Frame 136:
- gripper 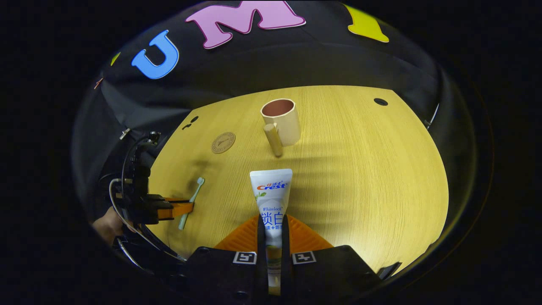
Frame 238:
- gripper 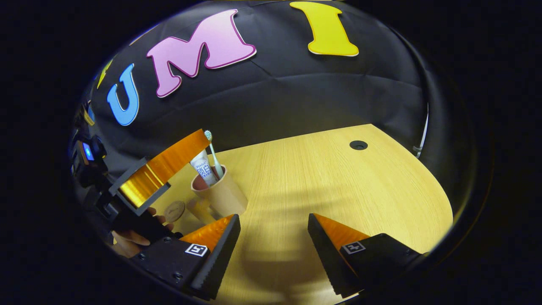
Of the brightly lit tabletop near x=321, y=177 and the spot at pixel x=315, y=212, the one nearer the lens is the spot at pixel x=315, y=212.
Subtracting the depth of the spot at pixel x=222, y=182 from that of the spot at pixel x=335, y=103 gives 16.7cm.
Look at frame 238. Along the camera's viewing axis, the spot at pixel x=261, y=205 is 23.8cm out.
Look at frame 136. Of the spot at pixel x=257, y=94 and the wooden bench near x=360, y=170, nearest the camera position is the wooden bench near x=360, y=170.
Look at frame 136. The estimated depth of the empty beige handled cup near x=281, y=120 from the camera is 25.9cm.
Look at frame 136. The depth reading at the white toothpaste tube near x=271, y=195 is 13.8cm.
